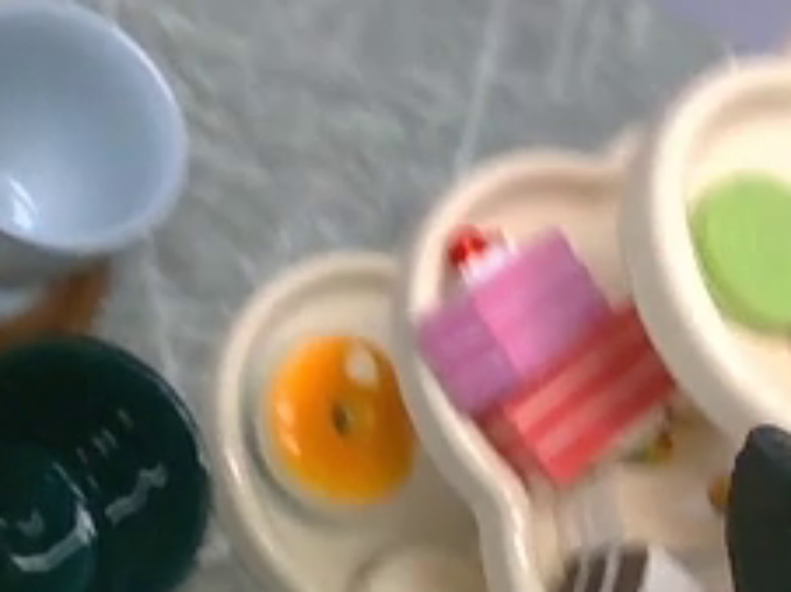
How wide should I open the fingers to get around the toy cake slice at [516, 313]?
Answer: Around 5.6 centimeters.
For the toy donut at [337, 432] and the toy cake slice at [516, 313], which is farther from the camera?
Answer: The toy donut.
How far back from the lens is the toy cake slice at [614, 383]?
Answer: Around 42.1 centimeters.
